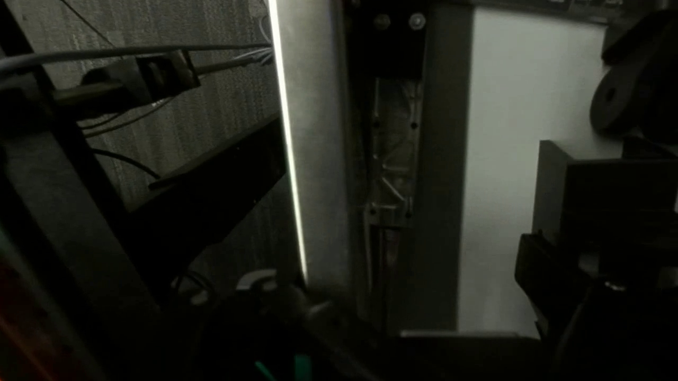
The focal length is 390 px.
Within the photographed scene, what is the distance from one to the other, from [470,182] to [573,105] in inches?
1.96

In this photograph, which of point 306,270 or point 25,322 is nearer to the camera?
point 306,270

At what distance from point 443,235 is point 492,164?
0.131ft

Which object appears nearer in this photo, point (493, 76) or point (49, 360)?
point (493, 76)

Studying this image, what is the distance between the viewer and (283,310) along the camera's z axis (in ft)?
0.335

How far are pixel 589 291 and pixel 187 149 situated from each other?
3.732ft

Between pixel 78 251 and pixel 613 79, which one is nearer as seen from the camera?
pixel 613 79

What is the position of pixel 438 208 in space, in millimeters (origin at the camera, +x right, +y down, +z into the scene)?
(45, 8, 179)

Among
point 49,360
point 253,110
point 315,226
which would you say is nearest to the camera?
point 315,226

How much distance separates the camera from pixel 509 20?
0.476 feet

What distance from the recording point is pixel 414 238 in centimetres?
18.7

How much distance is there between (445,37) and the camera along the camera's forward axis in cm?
15.1

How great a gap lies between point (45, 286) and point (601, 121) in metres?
0.271

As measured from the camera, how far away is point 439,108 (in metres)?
0.162

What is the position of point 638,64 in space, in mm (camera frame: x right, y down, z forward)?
(100, -43, 131)

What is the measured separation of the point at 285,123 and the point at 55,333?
21.0 cm

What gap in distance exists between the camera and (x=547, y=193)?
0.152m

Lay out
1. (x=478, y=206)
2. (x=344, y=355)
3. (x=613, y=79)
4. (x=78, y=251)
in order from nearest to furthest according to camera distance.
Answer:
(x=344, y=355) < (x=613, y=79) < (x=478, y=206) < (x=78, y=251)

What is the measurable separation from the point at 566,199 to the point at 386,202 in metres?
0.067

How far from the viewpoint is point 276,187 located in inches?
44.00

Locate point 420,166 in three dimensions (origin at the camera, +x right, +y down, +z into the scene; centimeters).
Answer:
(3.5, -1.1, 17.3)

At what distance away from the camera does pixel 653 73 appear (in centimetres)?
12.8

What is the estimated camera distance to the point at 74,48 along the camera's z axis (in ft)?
3.529
